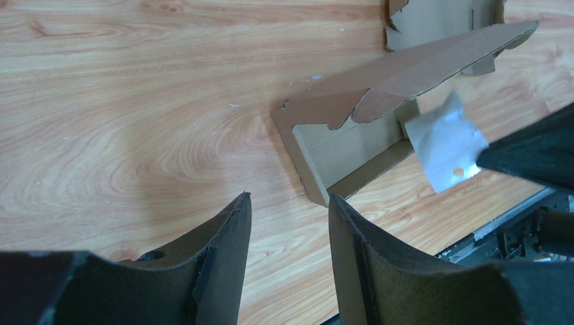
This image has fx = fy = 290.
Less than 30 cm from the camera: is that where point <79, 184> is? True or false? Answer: true
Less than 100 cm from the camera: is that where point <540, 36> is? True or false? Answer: true
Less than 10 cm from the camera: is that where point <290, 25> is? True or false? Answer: false
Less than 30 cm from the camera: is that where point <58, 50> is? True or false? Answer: true
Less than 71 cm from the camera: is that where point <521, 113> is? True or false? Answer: true
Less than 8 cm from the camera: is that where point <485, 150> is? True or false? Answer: false
